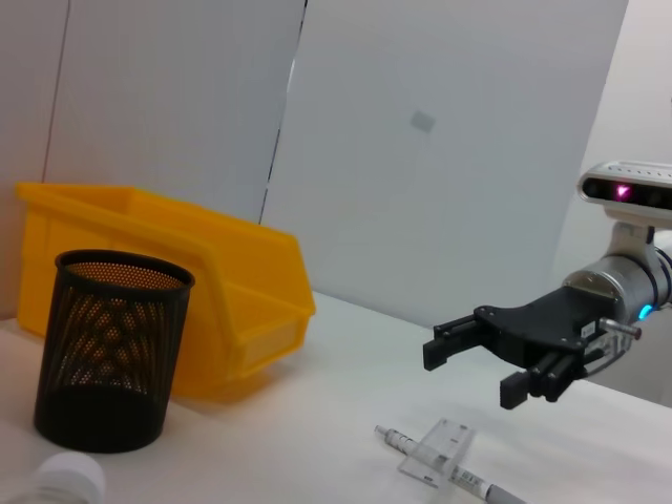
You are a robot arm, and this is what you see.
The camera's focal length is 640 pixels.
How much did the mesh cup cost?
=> The photo can't tell me that.
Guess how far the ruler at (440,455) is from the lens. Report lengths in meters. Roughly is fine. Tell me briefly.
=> Estimated at 0.46 metres.
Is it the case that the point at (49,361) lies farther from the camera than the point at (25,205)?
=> No
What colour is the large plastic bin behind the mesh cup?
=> The bin is yellow.
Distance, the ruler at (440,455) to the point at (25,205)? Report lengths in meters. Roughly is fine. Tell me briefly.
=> Roughly 0.39 metres.
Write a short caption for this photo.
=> Robot gripper above a white tabletop
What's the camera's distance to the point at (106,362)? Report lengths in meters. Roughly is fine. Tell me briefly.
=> Roughly 0.37 metres.
